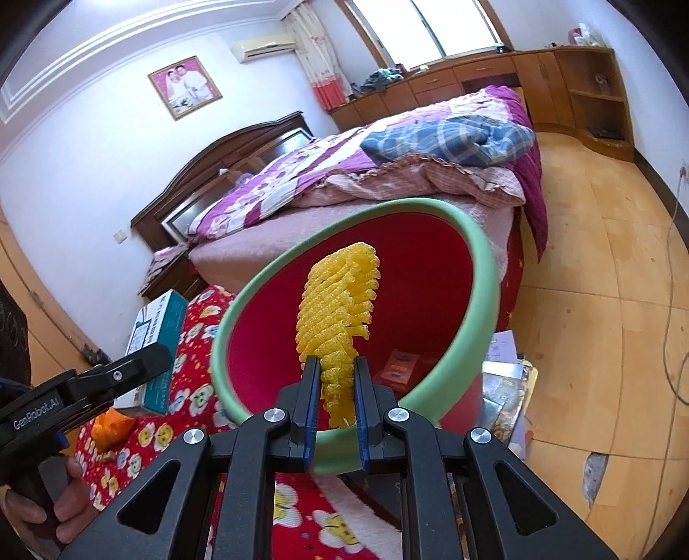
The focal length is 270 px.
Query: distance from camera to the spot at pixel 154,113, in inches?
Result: 59.0
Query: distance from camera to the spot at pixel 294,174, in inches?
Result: 59.2
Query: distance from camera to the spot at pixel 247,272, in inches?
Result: 41.8
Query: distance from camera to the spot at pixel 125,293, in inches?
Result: 63.0
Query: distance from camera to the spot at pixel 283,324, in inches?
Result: 11.8
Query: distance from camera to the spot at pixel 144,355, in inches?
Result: 4.8
